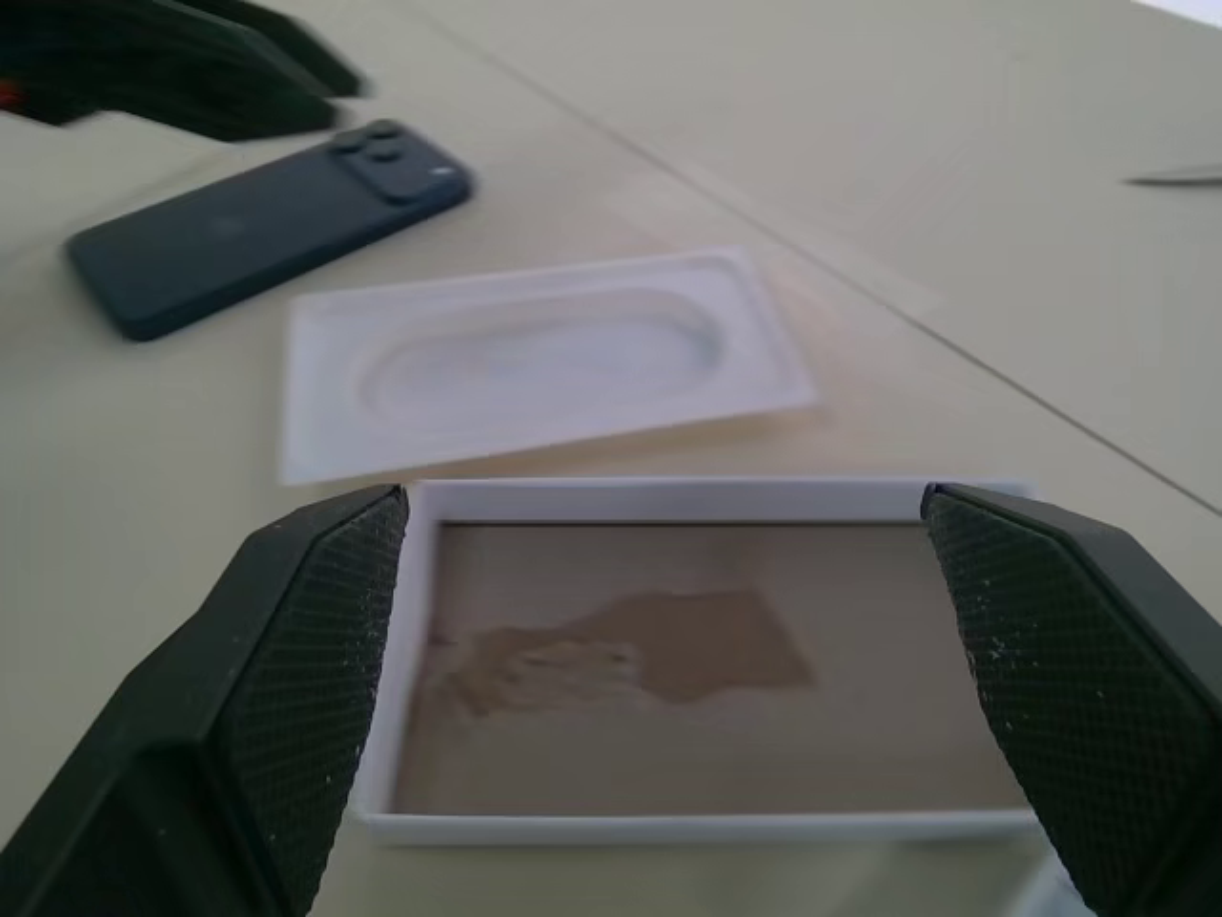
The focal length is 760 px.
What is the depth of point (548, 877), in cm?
16.5
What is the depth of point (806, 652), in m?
0.195
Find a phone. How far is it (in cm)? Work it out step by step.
Position in the image: (260, 228)
Opposite edges: (90, 296), (447, 154)
Span in the image = sqrt((447 - 90)^2 + (296 - 154)^2) = 384 px
True span ≈ 16.2 cm
Distance from the camera = focal length * true span / span in the image = 760 * 16.2 / 384 = 32.1 cm
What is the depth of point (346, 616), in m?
0.078
